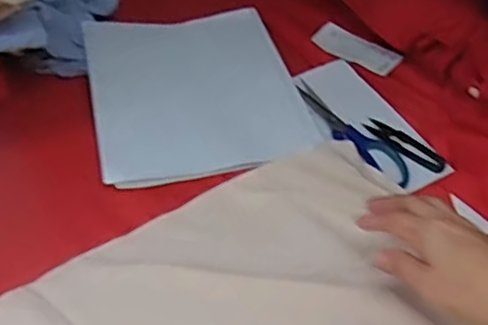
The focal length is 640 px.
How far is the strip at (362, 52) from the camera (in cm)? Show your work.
Edge pixels: (316, 31), (395, 68)
Physical size ≈ 10.7 cm
Size in the image = √((395 − 316)² + (68 − 31)²) = 87 px
Distance from the camera = focal length × physical size / size in the image = 640 × 10.7 / 87 = 78.7 cm
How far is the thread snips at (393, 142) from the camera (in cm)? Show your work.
Edge pixels: (364, 124), (442, 171)
Physical size ≈ 9.5 cm
Size in the image = √((442 − 364)² + (171 − 124)²) = 91 px
Distance from the camera = focal length × physical size / size in the image = 640 × 9.5 / 91 = 66.8 cm
